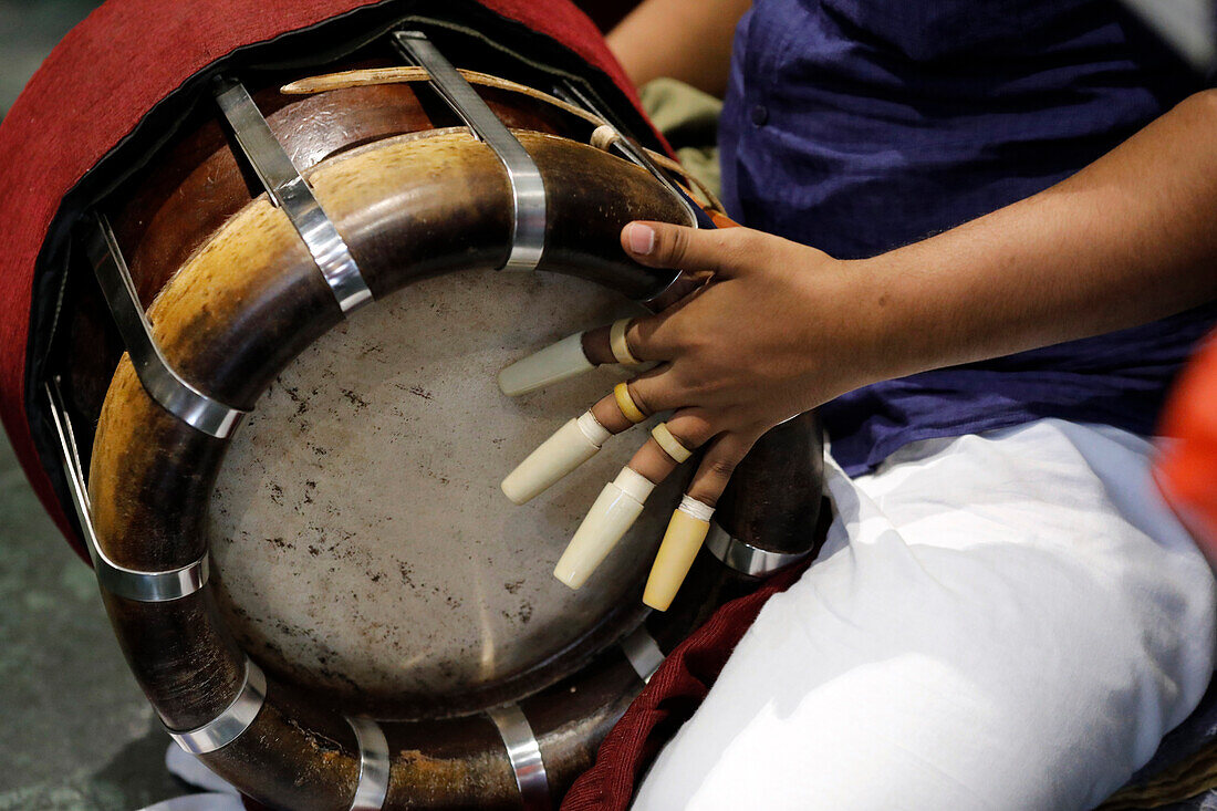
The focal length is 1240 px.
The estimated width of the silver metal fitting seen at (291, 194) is 2 cm.
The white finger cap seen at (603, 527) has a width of 2 cm.
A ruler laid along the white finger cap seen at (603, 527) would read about 7 cm.
